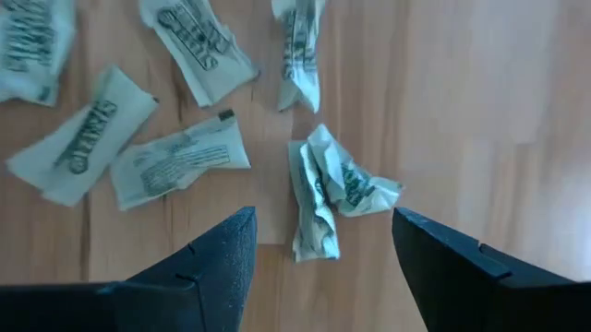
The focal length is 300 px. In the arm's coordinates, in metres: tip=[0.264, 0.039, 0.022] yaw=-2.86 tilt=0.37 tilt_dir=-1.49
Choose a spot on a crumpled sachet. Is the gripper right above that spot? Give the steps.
Crumpled sachet: at (315, 203)
Going straight down, the gripper lands at: (320, 210)
Offset right in the image ≈ -0.003 m
Offset up in the image ≈ 0.003 m
Image right, in the arm's axes = (cos(yaw), sin(yaw)) = (cos(-2.86), sin(-2.86)) = (-0.961, -0.278)
Image up, in the arm's axes = (-sin(yaw), cos(yaw)) = (0.278, -0.961)
Move = offset right × image right + offset up × image up = -0.003 × (-0.961, -0.278) + 0.003 × (0.278, -0.961) = (0.004, -0.002) m
New position = tip + move = (0.264, 0.039) + (0.004, -0.002) = (0.268, 0.037) m
Distance to move = √(0.004² + (-0.002)²) = 0.004 m
Lined up (within 0.02 m)? 0.004 < 0.02, so yes
